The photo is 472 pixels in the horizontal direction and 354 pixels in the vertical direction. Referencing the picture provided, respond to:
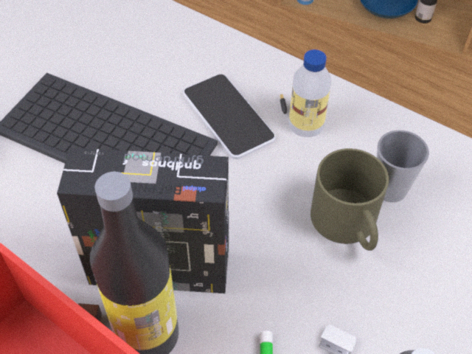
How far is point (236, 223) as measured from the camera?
0.917 metres

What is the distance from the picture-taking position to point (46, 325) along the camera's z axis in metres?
0.824

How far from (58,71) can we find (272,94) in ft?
1.120

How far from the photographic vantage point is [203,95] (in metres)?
1.045

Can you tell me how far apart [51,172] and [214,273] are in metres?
0.305

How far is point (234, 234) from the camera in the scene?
90.6cm

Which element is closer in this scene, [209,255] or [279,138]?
[209,255]

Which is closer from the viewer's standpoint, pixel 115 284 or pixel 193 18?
pixel 115 284

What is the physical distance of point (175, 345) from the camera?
0.813 m

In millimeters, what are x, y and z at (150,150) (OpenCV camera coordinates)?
(-121, -38, 970)

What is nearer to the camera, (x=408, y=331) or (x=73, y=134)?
(x=408, y=331)

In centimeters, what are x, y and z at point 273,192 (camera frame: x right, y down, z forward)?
(5.3, 2.1, 94.8)

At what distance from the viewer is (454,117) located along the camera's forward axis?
199.6 cm

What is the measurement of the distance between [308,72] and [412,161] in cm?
18.4

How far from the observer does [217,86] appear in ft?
3.467

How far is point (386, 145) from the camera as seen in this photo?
36.00 inches

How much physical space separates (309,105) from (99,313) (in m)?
0.396
